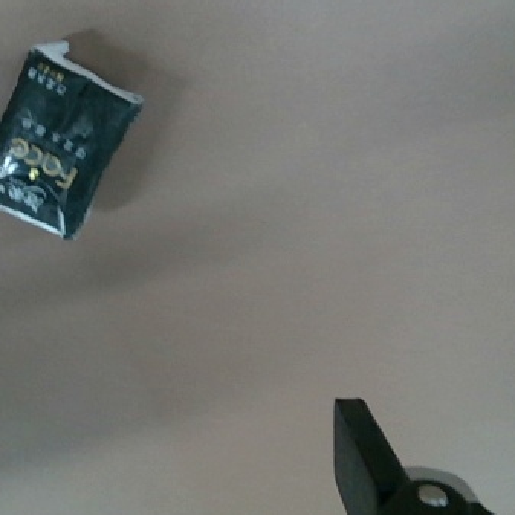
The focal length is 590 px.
### For the fingertips to meet the wrapper @ (55, 142), what sideways, vertical and forward/back shift is required?
51 mm left, 71 mm up and 106 mm forward.

